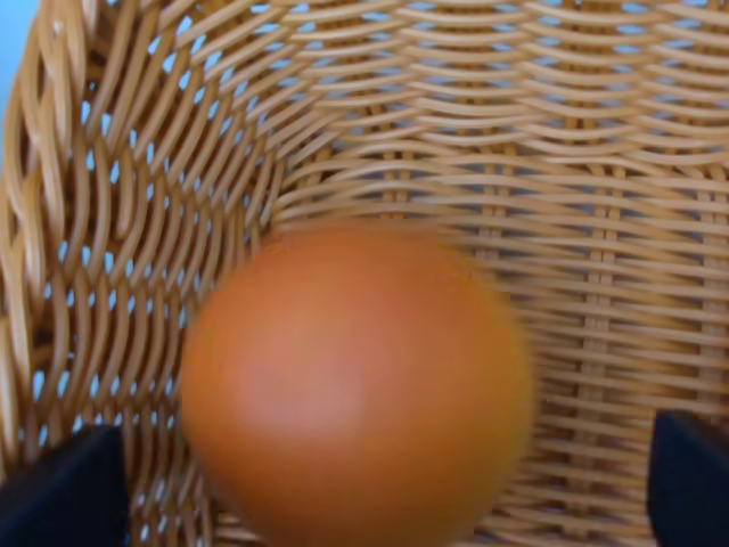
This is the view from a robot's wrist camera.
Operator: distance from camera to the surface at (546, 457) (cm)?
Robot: 16.1 cm.
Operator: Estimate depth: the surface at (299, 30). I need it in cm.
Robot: 14.6 cm.
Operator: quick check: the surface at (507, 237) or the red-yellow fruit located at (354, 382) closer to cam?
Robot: The red-yellow fruit located at (354, 382).
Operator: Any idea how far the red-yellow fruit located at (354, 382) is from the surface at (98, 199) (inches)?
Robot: 2.2 in.
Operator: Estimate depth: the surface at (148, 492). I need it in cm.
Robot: 14.2 cm.
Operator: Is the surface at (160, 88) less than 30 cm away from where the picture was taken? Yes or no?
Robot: Yes.
